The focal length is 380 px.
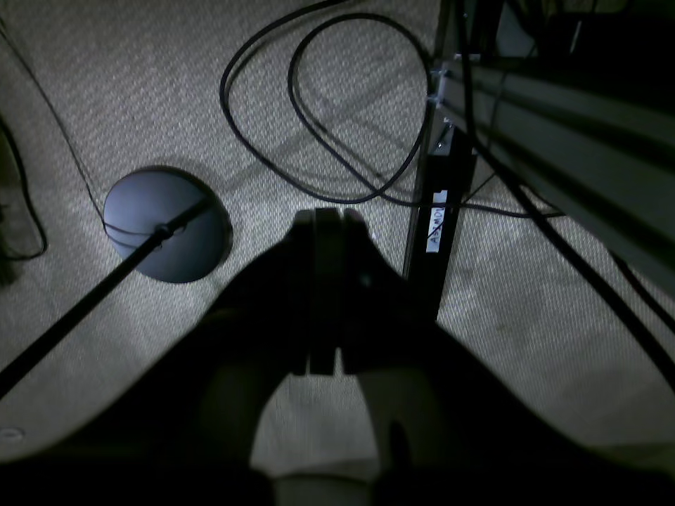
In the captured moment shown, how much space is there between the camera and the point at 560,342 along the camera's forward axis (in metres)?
0.88

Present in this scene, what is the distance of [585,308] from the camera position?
828 mm

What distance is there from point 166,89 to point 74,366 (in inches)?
29.34

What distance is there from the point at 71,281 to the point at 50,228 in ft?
0.46

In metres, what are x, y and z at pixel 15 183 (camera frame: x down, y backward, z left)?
(-0.144, -0.772, 0.668)

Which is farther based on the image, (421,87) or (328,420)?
(328,420)

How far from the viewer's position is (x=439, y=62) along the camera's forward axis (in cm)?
61.3

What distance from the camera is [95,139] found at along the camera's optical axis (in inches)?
28.54

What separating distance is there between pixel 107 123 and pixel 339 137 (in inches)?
17.26

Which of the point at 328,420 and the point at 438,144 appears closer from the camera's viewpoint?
the point at 438,144

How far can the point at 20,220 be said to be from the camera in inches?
31.95

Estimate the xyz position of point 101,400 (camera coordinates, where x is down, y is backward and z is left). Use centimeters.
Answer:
(40.0, -101.3, 64.1)

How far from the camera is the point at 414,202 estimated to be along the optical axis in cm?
74.4

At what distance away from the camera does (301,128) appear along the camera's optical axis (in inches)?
27.55

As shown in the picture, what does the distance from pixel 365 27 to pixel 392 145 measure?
0.20 metres

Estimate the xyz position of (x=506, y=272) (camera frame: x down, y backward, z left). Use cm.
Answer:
(4.0, -79.8, -34.9)

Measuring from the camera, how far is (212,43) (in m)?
0.64

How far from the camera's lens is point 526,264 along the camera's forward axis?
78.6 cm

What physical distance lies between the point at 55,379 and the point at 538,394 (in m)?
1.25

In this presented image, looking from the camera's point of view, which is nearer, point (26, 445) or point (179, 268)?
point (179, 268)

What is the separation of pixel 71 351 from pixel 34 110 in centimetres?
57.1
